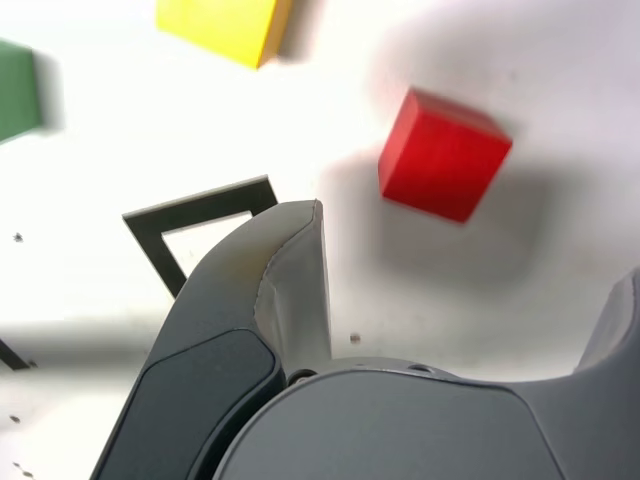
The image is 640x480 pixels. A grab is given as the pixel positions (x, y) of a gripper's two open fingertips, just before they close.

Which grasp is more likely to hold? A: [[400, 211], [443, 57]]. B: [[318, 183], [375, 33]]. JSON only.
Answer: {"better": "A", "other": "misses"}

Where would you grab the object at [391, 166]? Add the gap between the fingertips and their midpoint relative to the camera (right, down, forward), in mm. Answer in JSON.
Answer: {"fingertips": [[415, 52], [445, 222]], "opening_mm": 85, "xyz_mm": [54, -44, 183]}

